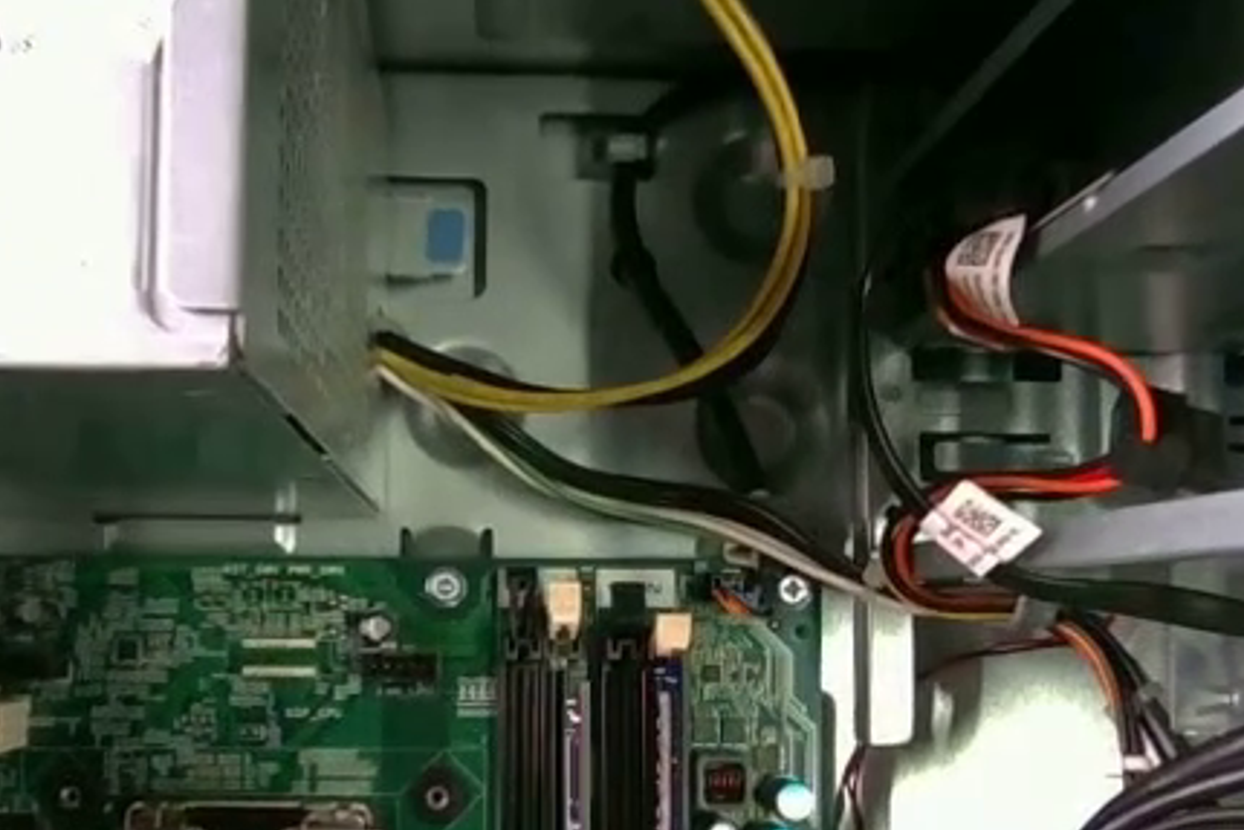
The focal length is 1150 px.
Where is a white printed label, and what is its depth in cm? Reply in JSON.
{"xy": [979, 270], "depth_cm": 18.6}
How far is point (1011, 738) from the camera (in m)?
0.257
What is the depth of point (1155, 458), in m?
0.167
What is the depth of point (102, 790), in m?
0.235
